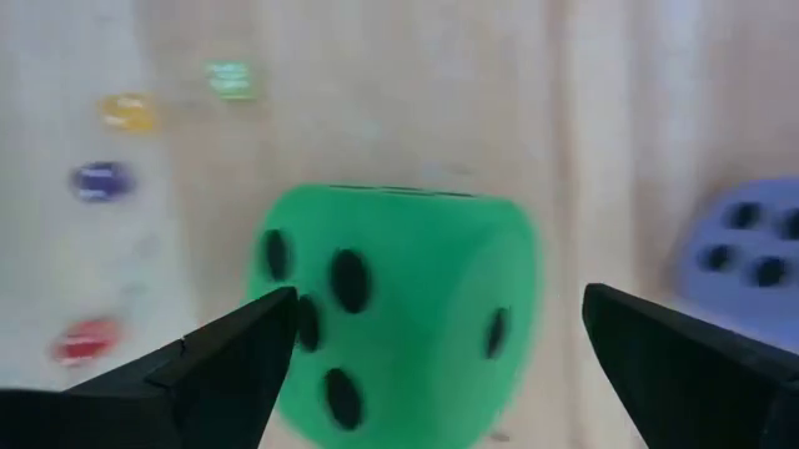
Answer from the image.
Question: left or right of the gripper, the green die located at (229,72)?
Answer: left

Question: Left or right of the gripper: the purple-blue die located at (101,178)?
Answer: left

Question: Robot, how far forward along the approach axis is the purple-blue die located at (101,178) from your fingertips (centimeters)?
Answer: 6.1

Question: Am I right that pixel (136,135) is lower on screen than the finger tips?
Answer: no

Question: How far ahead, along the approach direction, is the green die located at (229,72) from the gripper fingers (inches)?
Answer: 3.2

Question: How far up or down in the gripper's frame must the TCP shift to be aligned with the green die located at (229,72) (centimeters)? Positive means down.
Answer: -5.9

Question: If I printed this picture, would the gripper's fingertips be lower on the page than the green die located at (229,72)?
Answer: yes

